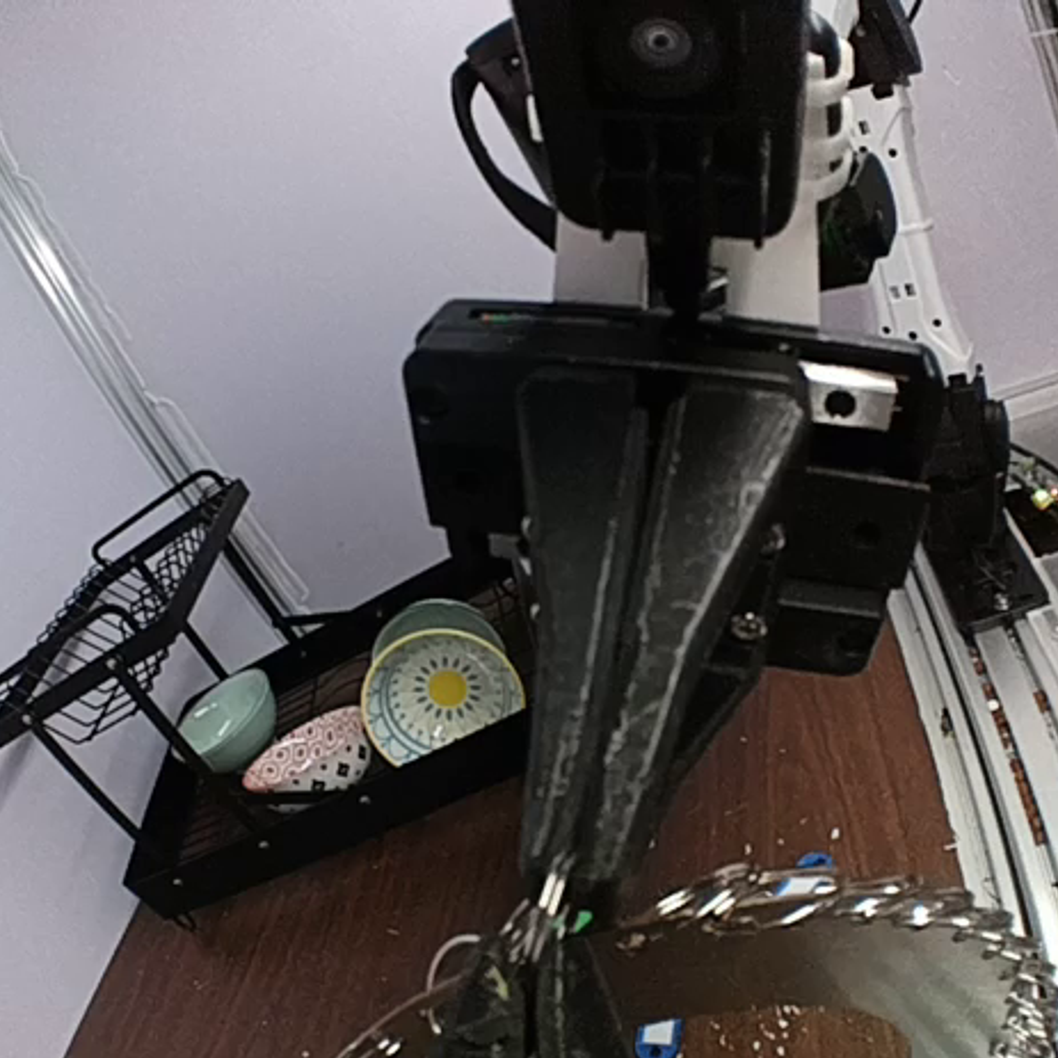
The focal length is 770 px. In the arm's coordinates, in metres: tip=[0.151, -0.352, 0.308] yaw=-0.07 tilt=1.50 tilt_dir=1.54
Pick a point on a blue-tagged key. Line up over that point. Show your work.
Blue-tagged key: at (656, 1040)
Spot straight below the gripper: below the picture
Gap right in the picture ≈ -0.075 m
Gap up in the picture ≈ 0.125 m
Picture right, in the arm's axes = (cos(yaw), sin(yaw)) = (cos(-0.07), sin(-0.07)) = (0.998, -0.070)
Picture up, in the arm's axes = (-sin(yaw), cos(yaw)) = (0.070, 0.998)
Move = gap right × picture right + gap up × picture up = -0.075 × (0.998, -0.070) + 0.125 × (0.070, 0.998) = (-0.066, 0.130) m
Goal = tip + move = (0.151, -0.352) + (-0.066, 0.130) = (0.085, -0.222) m
Length of the move = √((-0.066)² + 0.130²) = 0.146 m
Lined up before the move (within 0.02 m)? 0.146 ≥ 0.02, so no
